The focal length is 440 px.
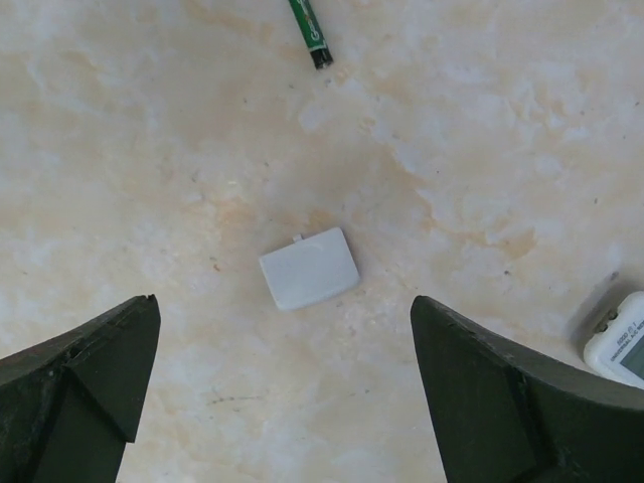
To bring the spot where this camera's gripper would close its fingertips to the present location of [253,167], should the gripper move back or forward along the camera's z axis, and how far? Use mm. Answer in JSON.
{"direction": "forward", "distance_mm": 90}

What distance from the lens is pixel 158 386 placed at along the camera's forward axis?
9.95 inches

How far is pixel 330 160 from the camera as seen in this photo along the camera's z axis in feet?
0.785

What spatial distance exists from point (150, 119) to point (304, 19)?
97 millimetres

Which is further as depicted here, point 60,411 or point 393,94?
point 393,94

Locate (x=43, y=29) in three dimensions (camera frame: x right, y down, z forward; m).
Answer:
(-0.150, -0.114, 0.223)

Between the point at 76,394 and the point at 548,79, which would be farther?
the point at 548,79

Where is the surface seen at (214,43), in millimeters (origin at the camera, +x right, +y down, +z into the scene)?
(-57, -105, 228)

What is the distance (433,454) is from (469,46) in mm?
233

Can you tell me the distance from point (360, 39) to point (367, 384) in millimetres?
193

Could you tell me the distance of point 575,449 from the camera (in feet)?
0.211

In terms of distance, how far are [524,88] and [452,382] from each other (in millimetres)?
189

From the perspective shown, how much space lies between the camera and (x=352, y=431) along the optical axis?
0.261 metres

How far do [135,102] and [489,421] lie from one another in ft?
0.739

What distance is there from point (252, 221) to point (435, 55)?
13.2cm

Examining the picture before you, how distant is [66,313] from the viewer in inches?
9.63

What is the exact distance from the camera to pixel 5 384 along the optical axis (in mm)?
69

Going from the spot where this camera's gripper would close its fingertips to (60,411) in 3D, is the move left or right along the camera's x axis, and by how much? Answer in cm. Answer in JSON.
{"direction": "left", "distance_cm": 3.7}

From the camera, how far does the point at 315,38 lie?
0.222m

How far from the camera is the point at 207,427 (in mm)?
257

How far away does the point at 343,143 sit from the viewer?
0.238 metres

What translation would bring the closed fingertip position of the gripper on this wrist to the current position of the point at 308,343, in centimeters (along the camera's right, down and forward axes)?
(0.6, 3.8, 10.4)

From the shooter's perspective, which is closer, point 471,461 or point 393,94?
point 471,461

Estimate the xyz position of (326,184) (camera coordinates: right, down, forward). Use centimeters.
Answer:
(0.2, -3.1, 24.1)

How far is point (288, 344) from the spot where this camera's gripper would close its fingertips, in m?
0.111
